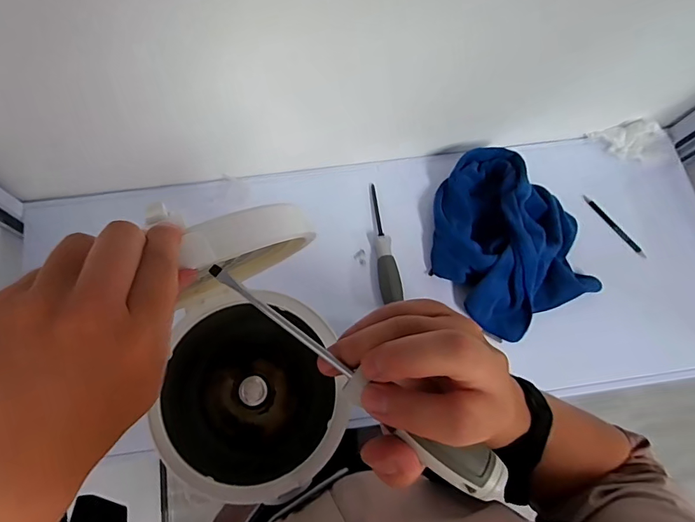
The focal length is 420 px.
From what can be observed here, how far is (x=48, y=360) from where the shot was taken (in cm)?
16.1

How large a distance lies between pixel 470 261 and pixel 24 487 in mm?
575

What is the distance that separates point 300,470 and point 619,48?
79.1 cm

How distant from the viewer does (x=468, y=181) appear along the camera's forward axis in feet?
2.250

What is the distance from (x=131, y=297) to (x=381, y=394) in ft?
0.410

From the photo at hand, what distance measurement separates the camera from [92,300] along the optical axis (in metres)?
0.169

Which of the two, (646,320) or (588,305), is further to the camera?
(588,305)

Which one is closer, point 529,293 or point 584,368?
point 529,293

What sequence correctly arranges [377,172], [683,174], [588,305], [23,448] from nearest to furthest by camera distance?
[23,448] → [377,172] → [683,174] → [588,305]

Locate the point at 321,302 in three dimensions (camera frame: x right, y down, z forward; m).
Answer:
(-0.043, 0.065, 0.663)

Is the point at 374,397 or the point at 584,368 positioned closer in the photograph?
the point at 374,397

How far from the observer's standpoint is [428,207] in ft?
2.344

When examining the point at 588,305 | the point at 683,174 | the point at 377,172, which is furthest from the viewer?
the point at 588,305

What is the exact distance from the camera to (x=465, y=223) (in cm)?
67.8

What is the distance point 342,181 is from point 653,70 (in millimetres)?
527

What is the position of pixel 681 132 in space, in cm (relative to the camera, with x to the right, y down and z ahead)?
(57.6, -22.5, 80.4)

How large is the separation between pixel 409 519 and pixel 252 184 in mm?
523

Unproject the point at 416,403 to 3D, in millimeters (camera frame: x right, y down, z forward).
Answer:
(31, 66, 201)

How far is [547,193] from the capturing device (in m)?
0.703

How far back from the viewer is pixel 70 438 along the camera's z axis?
180 mm

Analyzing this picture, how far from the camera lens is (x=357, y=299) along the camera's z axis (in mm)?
655

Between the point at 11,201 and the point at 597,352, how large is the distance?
45.05 inches

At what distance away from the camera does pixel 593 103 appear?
781 millimetres
